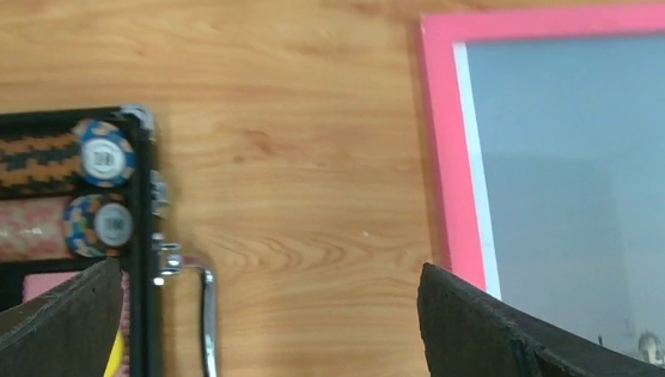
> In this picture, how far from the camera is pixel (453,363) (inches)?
Somewhere near 4.8 inches.
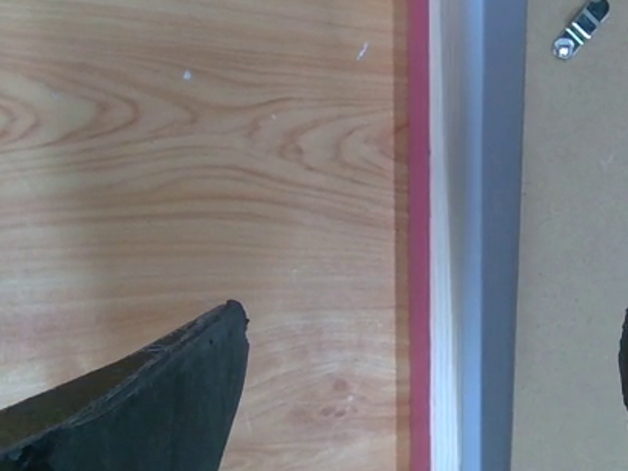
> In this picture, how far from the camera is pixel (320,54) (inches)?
Somewhere near 9.8 inches.
